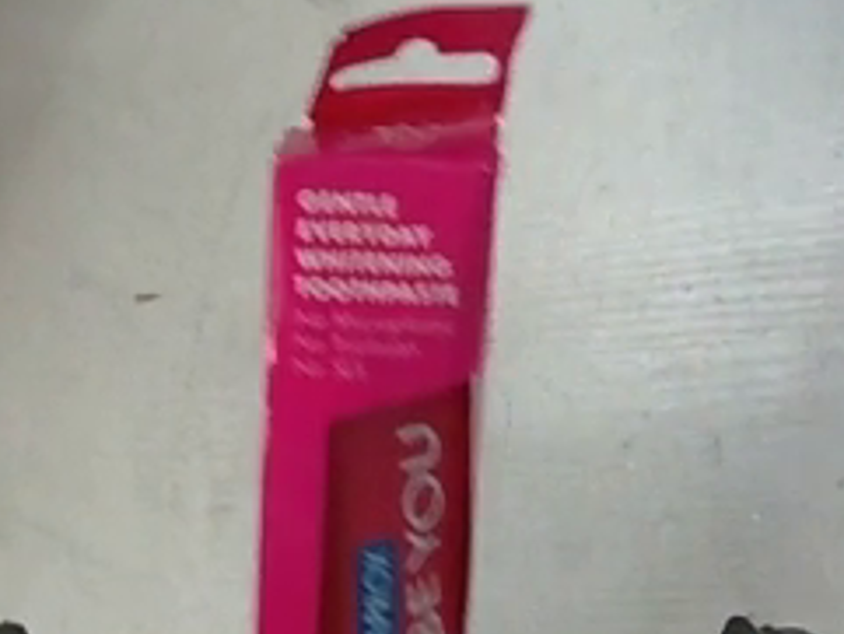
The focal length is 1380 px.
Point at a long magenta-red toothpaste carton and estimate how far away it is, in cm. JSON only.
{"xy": [379, 225], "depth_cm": 21.6}
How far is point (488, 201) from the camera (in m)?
0.216
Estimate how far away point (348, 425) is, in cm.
22.2
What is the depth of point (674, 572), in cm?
39.9
